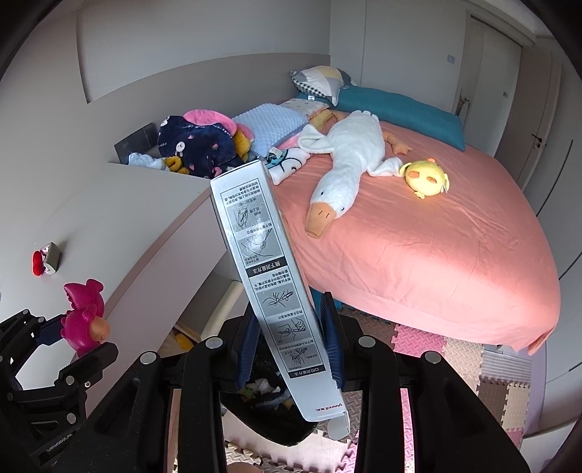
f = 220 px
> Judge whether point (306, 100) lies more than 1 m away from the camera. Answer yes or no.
yes
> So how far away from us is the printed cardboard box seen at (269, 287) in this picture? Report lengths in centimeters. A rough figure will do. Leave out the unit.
10
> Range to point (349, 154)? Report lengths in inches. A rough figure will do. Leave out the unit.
31
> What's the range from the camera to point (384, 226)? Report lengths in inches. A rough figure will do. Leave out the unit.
27
